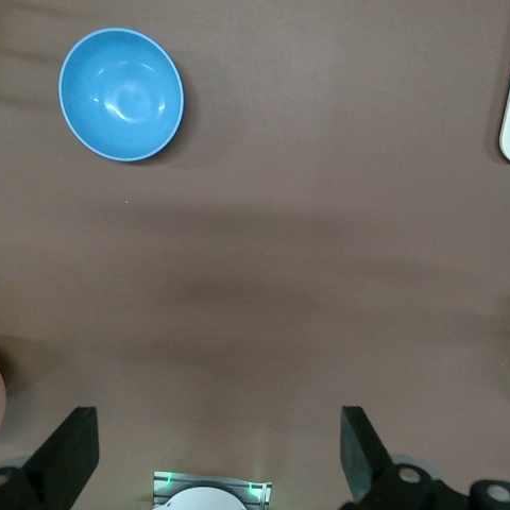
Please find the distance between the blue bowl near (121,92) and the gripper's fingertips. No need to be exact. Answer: Roughly 43 cm.
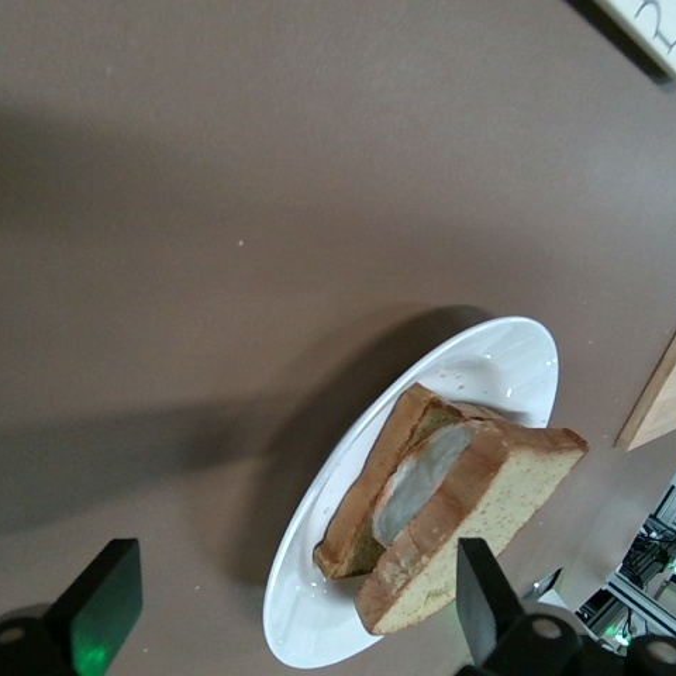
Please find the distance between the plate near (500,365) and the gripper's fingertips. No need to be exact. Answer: Roughly 18 cm.
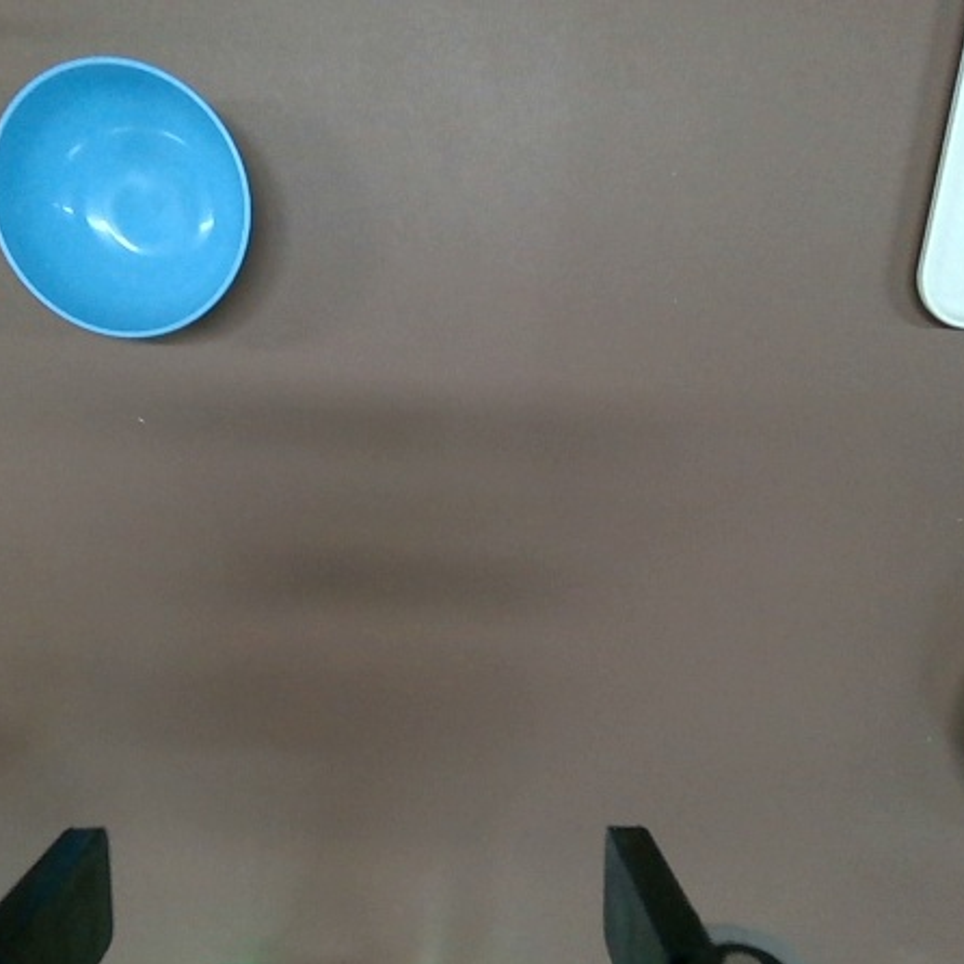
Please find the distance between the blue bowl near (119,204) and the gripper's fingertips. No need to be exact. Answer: Roughly 41 cm.
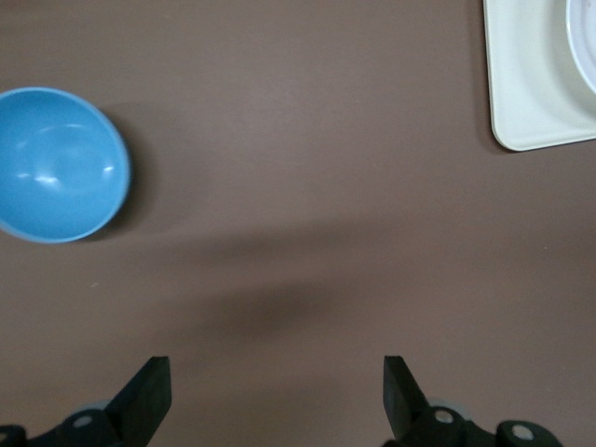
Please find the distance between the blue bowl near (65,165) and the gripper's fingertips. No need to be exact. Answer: Roughly 32 cm.
